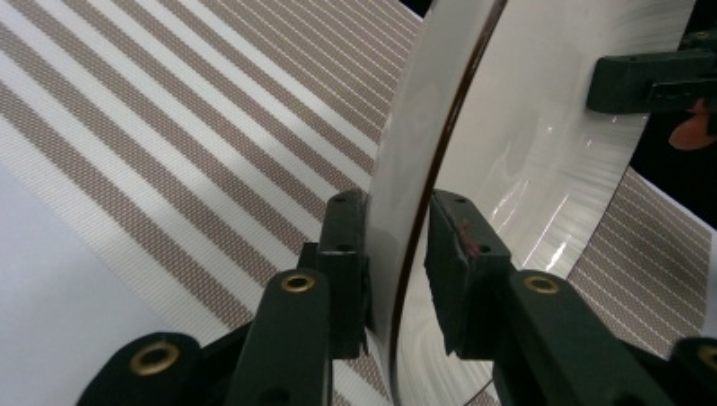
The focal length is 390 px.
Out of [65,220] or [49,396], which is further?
[65,220]

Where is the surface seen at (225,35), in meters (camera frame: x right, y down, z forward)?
(-0.087, -0.110, 0.254)

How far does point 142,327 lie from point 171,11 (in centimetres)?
20.2

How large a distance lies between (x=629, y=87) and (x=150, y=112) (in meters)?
0.235

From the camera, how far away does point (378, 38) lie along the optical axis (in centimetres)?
30.3

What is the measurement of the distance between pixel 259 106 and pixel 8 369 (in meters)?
0.164

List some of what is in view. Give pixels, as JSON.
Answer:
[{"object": "plate", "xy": [532, 169]}]

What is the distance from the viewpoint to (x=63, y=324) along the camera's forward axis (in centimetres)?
14.9

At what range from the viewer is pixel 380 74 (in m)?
0.280

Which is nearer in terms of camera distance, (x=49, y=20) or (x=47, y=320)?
(x=47, y=320)

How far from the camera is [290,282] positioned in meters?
0.070

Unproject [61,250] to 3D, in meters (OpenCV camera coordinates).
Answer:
(-0.125, 0.020, 0.161)

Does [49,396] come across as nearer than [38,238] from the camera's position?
Yes

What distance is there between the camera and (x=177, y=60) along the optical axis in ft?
0.757

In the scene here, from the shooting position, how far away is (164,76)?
0.729ft

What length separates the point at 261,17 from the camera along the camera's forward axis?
0.274m

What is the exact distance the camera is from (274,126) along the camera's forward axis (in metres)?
0.227

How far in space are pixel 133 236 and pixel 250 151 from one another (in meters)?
0.072
